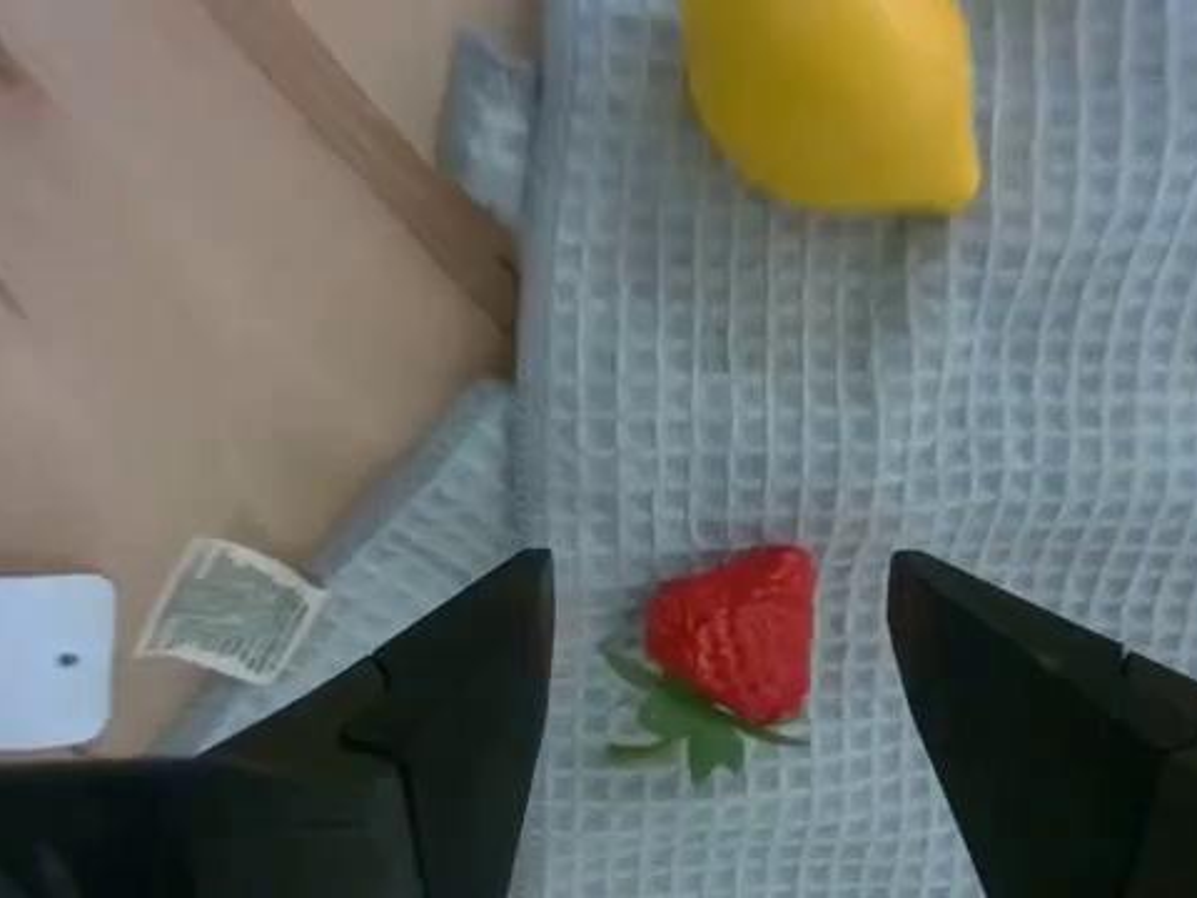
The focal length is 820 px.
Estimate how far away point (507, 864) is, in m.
0.086
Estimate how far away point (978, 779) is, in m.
0.083
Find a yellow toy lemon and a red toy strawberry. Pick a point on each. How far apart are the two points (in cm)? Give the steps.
Yellow toy lemon: pixel (829, 78), depth ≈ 14.1 cm
Red toy strawberry: pixel (729, 627), depth ≈ 16.7 cm
Offset across the image ≈ 10.2 cm
Depth offset = 16.7 - 14.1 = 2.6 cm
Straight-line distance = sqrt(offset across the image^2 + depth offset^2) = sqrt(10.2^2 + 2.6^2) = 10.5 cm
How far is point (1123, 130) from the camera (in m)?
0.160
